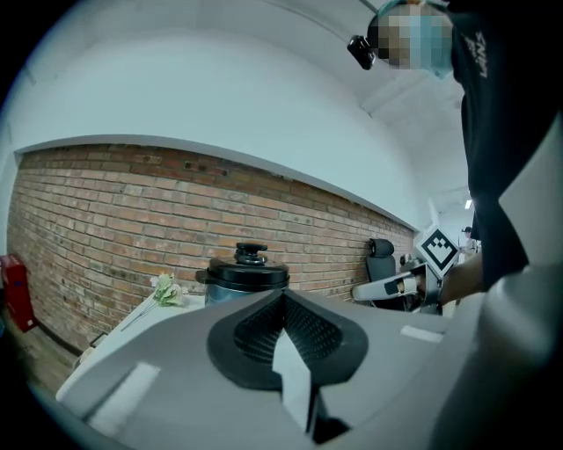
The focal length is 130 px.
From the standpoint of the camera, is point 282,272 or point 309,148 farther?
point 309,148

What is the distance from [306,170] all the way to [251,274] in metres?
0.604

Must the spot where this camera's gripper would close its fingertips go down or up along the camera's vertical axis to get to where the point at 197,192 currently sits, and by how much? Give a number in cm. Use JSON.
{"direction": "up", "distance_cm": 21.2}

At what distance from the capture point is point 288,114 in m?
0.674

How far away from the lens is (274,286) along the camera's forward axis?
0.307 m

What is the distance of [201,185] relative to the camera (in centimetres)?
58.8

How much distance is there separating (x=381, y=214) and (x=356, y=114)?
1.116m

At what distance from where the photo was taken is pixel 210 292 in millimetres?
288

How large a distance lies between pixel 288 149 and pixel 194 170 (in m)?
0.493

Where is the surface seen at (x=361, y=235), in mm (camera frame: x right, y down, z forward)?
(703, 87, 1058)

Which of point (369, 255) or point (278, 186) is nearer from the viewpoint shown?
point (278, 186)

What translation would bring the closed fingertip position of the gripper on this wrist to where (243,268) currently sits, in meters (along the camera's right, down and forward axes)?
(-0.097, 0.049, 0.189)

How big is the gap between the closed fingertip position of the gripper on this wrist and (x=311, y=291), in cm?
80.4

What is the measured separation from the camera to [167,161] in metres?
0.517

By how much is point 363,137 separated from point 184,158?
1.501m

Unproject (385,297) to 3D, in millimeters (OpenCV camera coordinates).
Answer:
(154, 106, 150)

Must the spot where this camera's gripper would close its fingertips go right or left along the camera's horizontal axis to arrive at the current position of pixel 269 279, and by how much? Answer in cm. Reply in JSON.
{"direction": "left", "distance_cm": 3.5}

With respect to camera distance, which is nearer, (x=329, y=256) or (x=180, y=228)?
(x=180, y=228)

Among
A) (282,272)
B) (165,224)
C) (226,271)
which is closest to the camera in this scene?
(226,271)

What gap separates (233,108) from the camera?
1.745 ft

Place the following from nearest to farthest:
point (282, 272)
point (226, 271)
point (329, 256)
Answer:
point (226, 271), point (282, 272), point (329, 256)

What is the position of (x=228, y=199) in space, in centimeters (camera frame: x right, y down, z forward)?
(-26.6, -12.8, 63.9)

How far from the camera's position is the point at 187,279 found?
1.706ft

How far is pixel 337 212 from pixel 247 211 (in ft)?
2.160

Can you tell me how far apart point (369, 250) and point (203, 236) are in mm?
1312

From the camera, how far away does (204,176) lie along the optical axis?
0.596 metres

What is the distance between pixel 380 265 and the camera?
0.956 m
